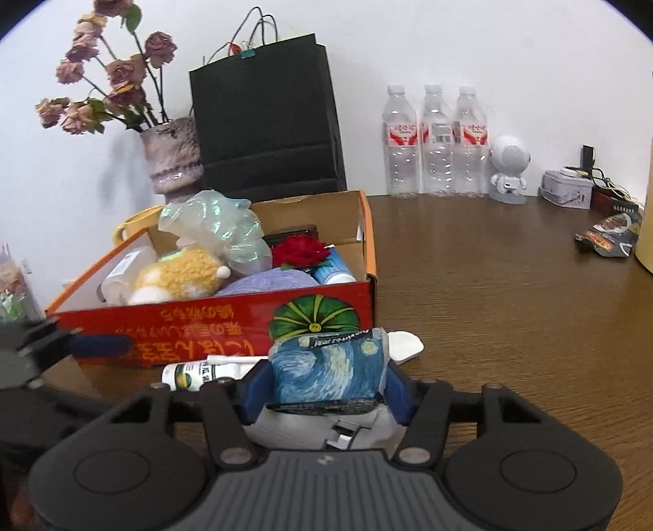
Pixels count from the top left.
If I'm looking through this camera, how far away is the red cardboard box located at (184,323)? It's about 7.8 inches away.
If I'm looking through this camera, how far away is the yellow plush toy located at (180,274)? It's about 10.8 inches away.
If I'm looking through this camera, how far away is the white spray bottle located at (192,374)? It's about 7.4 inches away.
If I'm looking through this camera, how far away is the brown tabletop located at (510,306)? It's about 9.6 inches away.
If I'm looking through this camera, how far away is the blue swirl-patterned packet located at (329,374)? It's about 5.2 inches away.
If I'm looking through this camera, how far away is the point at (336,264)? It's about 11.7 inches away.
